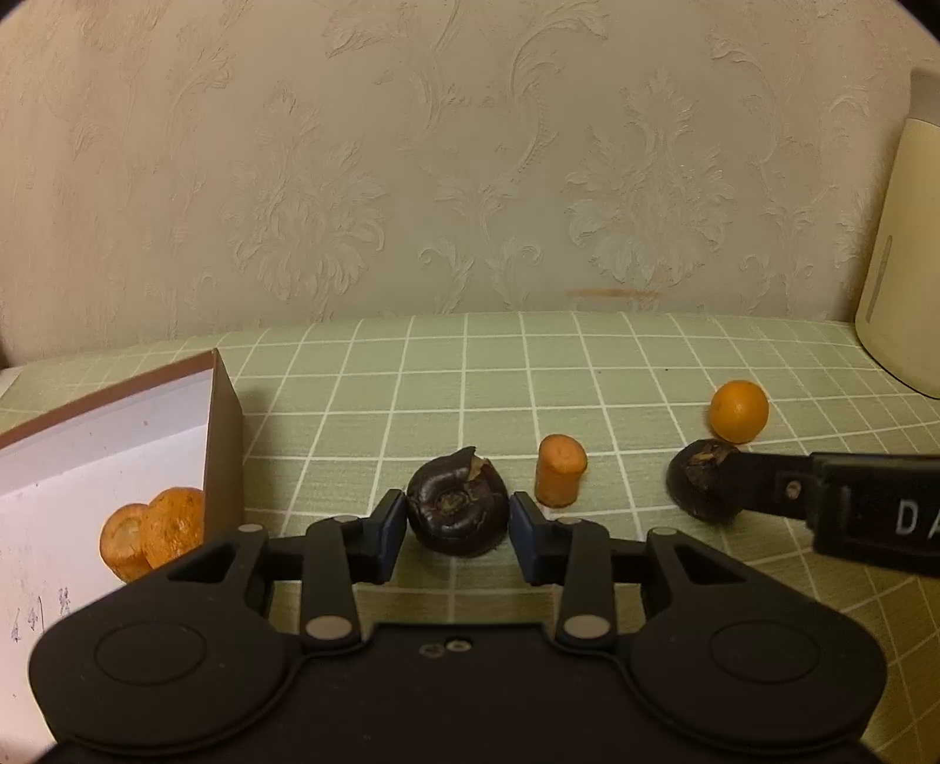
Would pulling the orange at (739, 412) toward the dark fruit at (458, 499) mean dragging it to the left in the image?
yes
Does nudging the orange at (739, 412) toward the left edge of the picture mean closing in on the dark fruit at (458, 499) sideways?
yes
